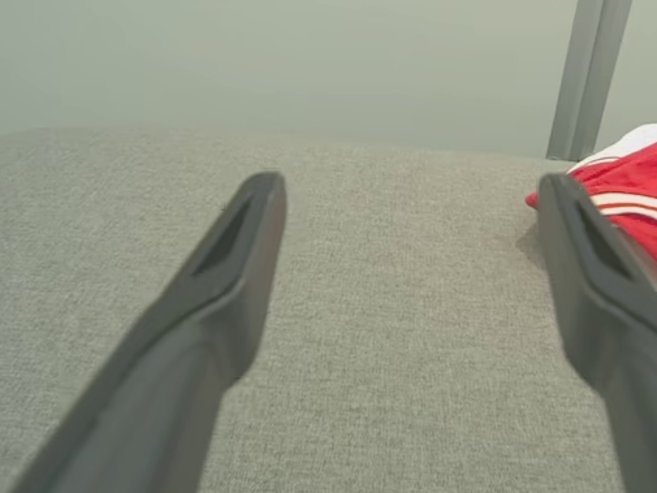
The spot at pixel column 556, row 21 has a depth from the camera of 738 mm.
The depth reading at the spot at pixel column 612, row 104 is 797 mm.
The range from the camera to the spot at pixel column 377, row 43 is 781 mm.
